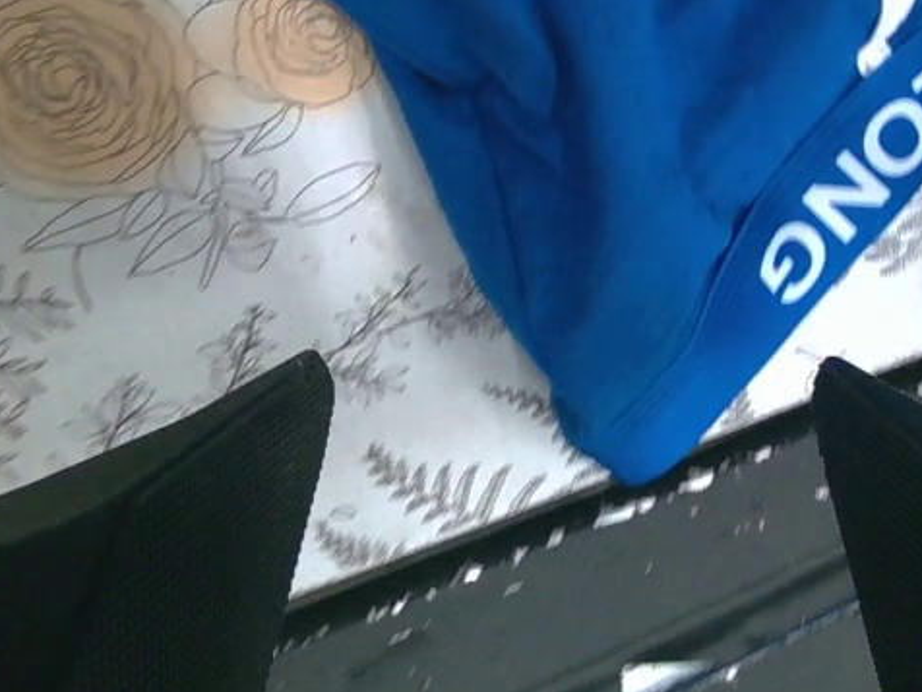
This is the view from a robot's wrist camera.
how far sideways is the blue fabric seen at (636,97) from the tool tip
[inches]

right 0.5 in

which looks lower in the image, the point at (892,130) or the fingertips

the fingertips

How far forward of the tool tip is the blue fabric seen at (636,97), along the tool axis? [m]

approx. 0.052 m

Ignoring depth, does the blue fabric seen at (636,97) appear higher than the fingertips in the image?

yes

